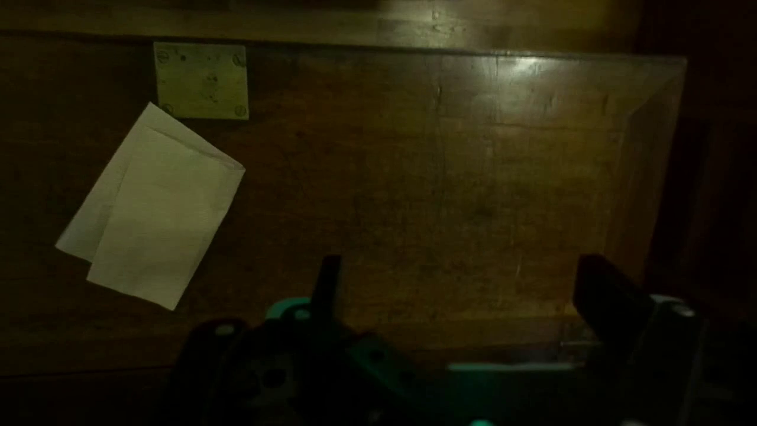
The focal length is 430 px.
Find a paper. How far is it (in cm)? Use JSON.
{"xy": [140, 229], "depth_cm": 42.9}
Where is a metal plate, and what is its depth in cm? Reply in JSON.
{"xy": [201, 70], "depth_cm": 40.0}
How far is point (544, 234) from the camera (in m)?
0.500
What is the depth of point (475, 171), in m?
0.466
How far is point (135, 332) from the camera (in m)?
0.462
